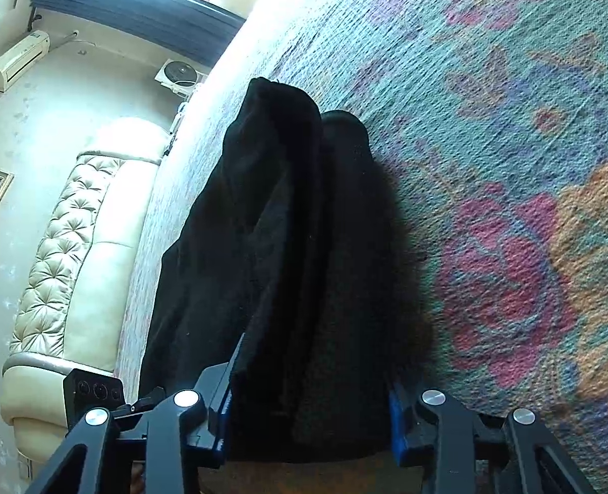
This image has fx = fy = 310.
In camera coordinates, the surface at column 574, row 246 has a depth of 0.08 m.
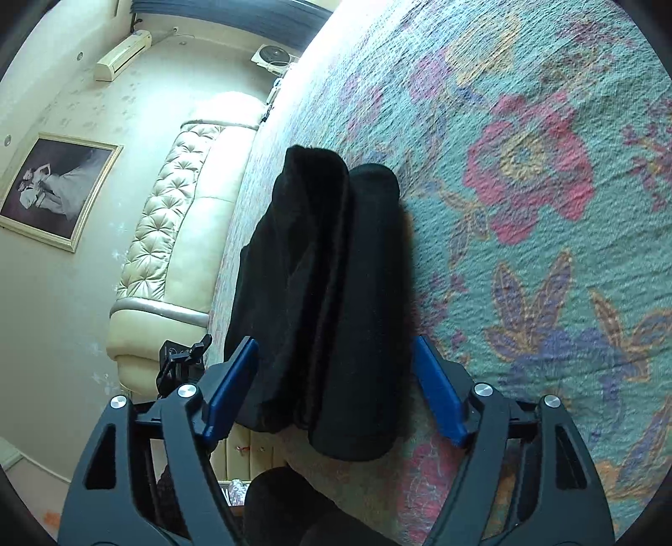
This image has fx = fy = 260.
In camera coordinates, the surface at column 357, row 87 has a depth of 0.31 m.
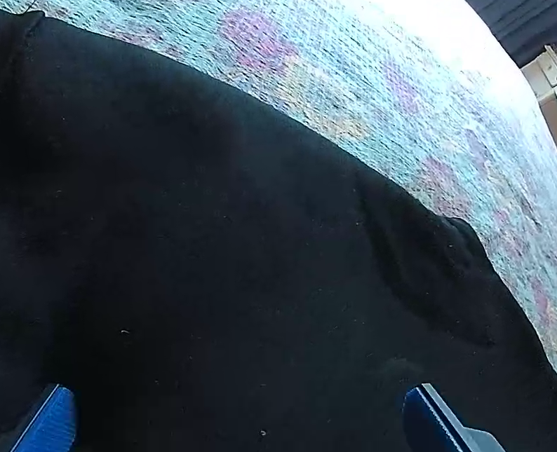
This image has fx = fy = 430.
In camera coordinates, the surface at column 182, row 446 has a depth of 0.14 m.
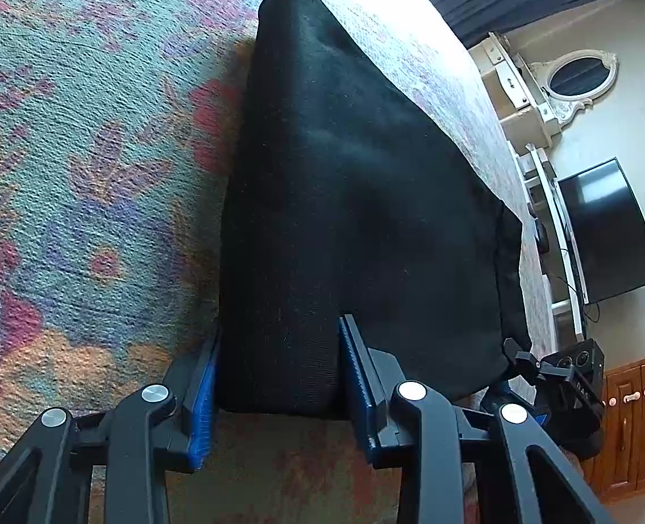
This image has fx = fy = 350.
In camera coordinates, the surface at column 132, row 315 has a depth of 0.11 m.
